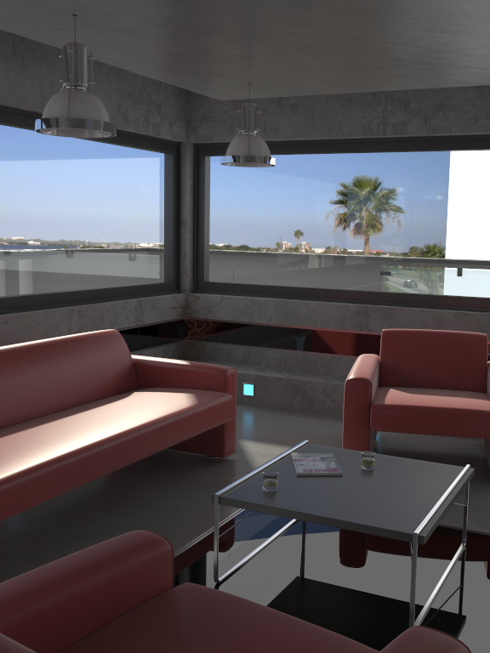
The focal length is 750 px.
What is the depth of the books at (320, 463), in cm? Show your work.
Edge pixels: (293, 465), (338, 464)
Real size ≈ 23.2 cm
Size in the image = sqrt((338 - 293)^2 + (465 - 464)^2) = 45 px
Depth = focal length * real size / size in the image = 750 * 23.2 / 45 = 386.7 cm
